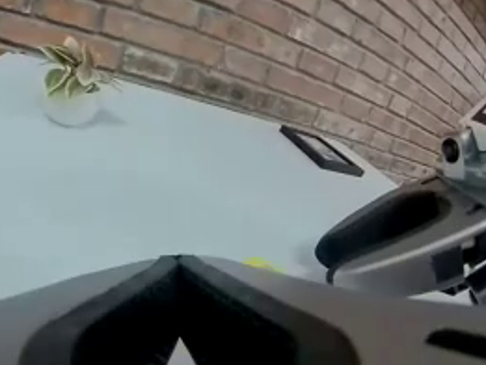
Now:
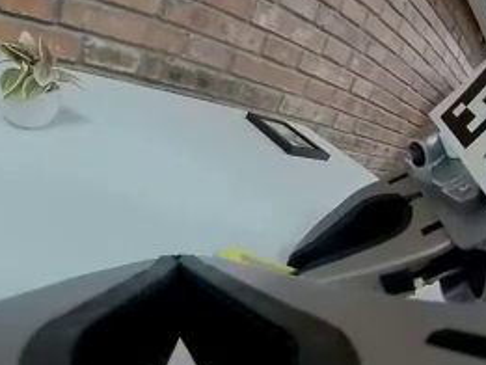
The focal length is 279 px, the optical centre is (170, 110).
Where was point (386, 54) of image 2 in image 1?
[425, 71]
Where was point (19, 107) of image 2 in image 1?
[61, 104]
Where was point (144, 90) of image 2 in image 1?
[180, 100]
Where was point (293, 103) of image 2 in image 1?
[328, 118]
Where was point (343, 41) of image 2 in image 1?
[380, 57]
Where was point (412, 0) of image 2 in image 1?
[451, 15]
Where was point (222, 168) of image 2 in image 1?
[253, 176]
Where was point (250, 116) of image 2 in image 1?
[284, 129]
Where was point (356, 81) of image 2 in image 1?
[394, 97]
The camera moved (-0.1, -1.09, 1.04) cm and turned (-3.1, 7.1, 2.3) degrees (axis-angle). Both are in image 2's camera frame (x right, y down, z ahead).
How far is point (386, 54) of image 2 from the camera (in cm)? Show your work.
Match in image 1: (425, 71)
Lens distortion: too large to triangulate
Depth by eye ≈ 73.9 cm
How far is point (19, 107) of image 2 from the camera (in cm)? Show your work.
Match in image 1: (61, 104)
Lens distortion: too large to triangulate
Depth by eye ≈ 23.3 cm
